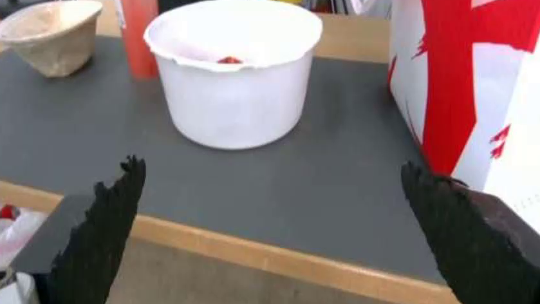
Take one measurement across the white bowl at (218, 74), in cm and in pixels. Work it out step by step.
Physical size ≈ 17.8 cm
Opposite edges: (160, 74), (308, 74)
Size in pixels = 308 - 160 = 148 px
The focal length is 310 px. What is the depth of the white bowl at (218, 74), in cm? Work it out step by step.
Depth = focal length * physical size / size in pixels = 310 * 17.8 / 148 = 37.3 cm
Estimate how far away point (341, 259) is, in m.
0.282
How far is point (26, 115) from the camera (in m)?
0.461
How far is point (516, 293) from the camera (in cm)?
7.7
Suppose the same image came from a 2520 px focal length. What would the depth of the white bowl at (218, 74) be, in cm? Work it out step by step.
Depth = focal length * physical size / size in pixels = 2520 * 17.8 / 148 = 303.1 cm
